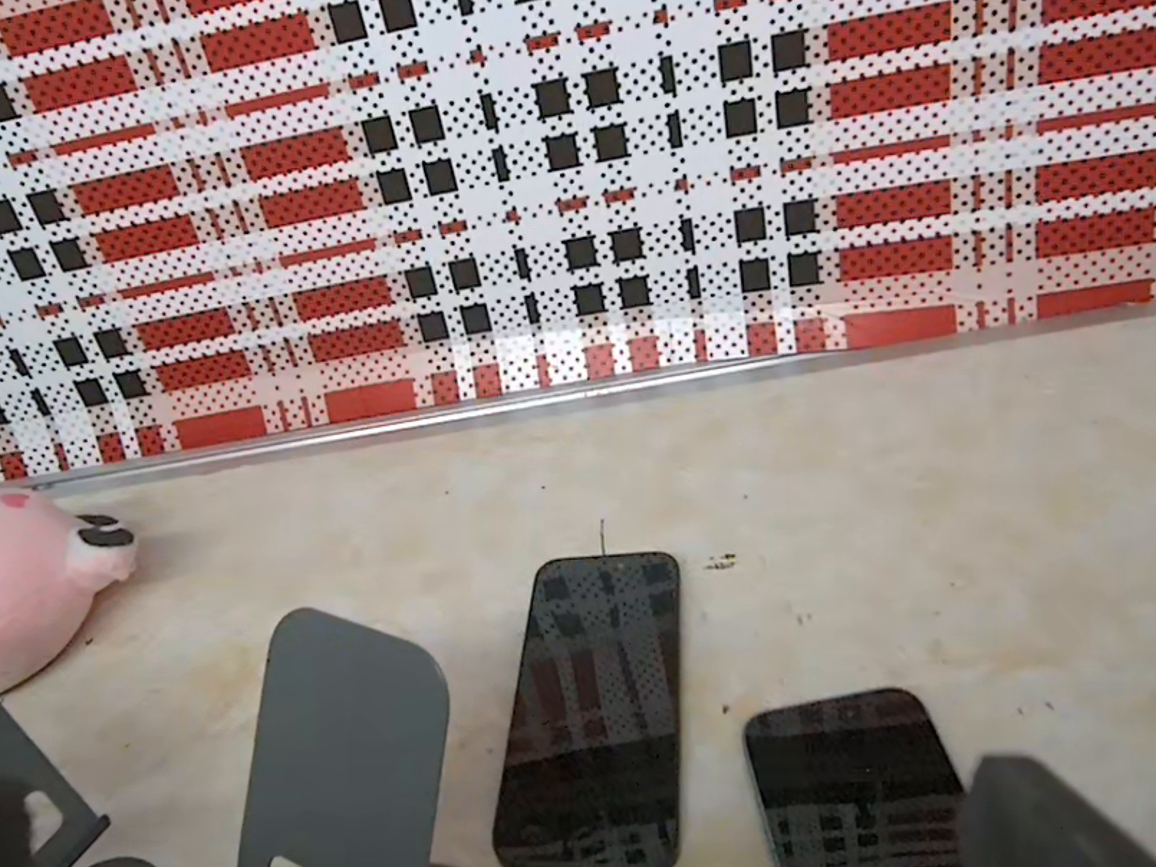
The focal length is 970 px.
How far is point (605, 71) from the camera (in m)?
0.574
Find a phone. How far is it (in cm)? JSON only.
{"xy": [592, 757], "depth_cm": 39.0}
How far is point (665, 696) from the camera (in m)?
0.405
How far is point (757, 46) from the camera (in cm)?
56.1
